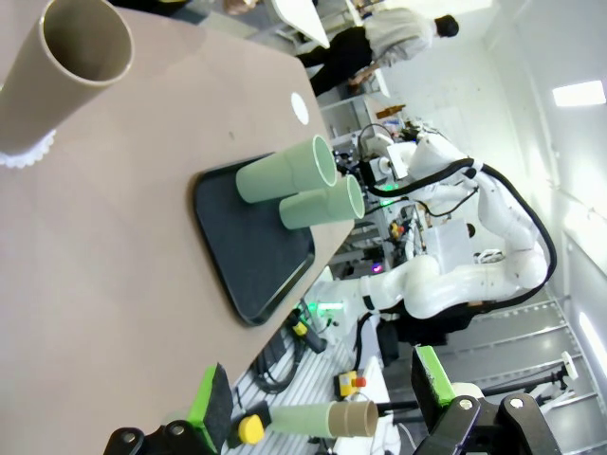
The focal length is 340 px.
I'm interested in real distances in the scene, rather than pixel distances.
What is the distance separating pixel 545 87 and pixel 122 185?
3.947 meters

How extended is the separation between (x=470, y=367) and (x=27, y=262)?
4050 millimetres

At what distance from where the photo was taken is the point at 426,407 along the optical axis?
0.100 m

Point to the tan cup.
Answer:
(71,65)

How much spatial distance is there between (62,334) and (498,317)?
4.637 metres

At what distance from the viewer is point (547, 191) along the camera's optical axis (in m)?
3.495

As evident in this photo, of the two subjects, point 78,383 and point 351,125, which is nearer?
point 78,383

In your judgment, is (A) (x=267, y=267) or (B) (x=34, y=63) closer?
(B) (x=34, y=63)

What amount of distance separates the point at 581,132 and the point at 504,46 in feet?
5.365

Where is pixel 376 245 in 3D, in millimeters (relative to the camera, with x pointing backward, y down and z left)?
(-2714, 98, -584)

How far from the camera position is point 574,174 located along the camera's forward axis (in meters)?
2.765

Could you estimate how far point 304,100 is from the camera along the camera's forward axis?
100.2 cm

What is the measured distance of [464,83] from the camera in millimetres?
4016

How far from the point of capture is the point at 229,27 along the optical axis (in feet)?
7.798

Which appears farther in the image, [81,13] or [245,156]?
[245,156]

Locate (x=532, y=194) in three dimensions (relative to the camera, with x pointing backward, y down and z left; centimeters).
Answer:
(-402.0, -53.7, -317.1)

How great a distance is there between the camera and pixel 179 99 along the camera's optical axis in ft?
1.623

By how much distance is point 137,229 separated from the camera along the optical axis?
385mm
